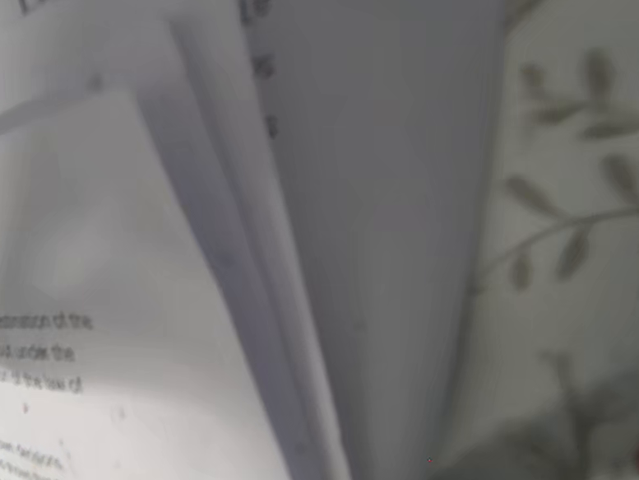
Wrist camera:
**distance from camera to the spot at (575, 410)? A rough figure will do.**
around 4 inches

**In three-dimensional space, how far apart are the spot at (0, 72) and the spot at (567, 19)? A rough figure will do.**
around 3 inches

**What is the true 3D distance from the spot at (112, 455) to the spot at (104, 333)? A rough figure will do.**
around 1 inch

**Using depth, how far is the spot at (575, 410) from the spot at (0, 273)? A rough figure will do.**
around 4 inches

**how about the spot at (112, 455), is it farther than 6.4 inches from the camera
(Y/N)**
N

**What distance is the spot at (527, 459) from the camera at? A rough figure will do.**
around 4 inches

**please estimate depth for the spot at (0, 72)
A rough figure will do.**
around 3 inches

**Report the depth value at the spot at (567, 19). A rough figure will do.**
around 3 inches

